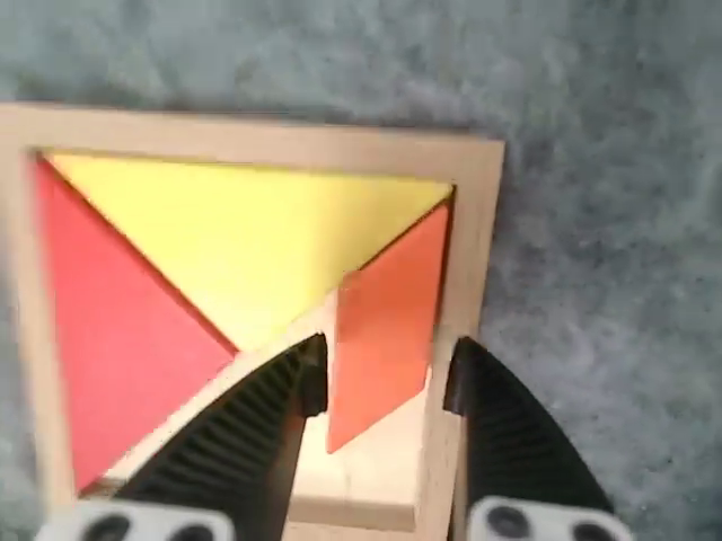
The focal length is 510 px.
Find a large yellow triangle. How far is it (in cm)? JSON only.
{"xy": [258, 224], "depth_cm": 12.9}
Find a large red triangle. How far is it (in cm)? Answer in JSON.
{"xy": [114, 327], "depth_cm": 13.8}
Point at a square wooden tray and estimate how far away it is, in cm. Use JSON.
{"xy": [481, 224], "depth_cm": 12.7}
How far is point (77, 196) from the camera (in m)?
0.129
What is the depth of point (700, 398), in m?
0.144
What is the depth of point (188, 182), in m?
0.127
